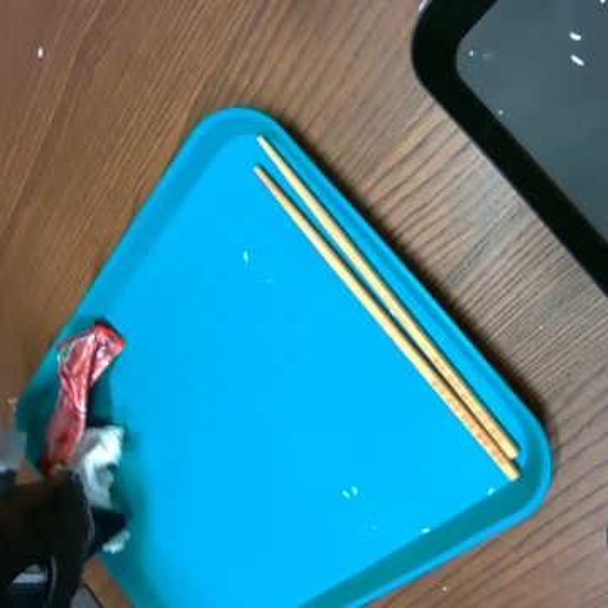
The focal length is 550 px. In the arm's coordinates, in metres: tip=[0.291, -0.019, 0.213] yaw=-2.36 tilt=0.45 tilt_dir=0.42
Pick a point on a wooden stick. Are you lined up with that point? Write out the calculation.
Wooden stick: at (345, 245)
Spot straight below the gripper: (522, 264)
Error right in the image: about -0.101 m
Error up in the image: about 0.003 m
Image right, in the arm's axes = (cos(yaw), sin(yaw)) = (cos(-2.36), sin(-2.36)) = (-0.710, -0.704)
Image up, in the arm's axes = (-sin(yaw), cos(yaw)) = (0.704, -0.710)
Move = error right * image right + error up * image up = -0.101 * (-0.710, -0.704) + 0.003 * (0.704, -0.710) = (0.074, 0.069) m
Goal = tip + move = (0.291, -0.019) + (0.074, 0.069) = (0.365, 0.050) m
Distance to move = sqrt(0.074^2 + 0.069^2) = 0.101 m
Lined up (within 0.02 m)? 0.101 >= 0.02, so no
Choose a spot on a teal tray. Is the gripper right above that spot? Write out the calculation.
Teal tray: at (308, 482)
Spot straight below the gripper: (522, 264)
Error right in the image: about -0.132 m
Error up in the image: about -0.170 m
Image right, in the arm's axes = (cos(yaw), sin(yaw)) = (cos(-2.36), sin(-2.36)) = (-0.710, -0.704)
Image up, in the arm's axes = (-sin(yaw), cos(yaw)) = (0.704, -0.710)
Move = error right * image right + error up * image up = -0.132 * (-0.710, -0.704) + (-0.170) * (0.704, -0.710) = (-0.026, 0.214) m
Goal = tip + move = (0.291, -0.019) + (-0.026, 0.214) = (0.265, 0.195) m
Distance to move = sqrt((-0.026)^2 + 0.214^2) = 0.216 m
Lined up (within 0.02 m)? 0.216 >= 0.02, so no
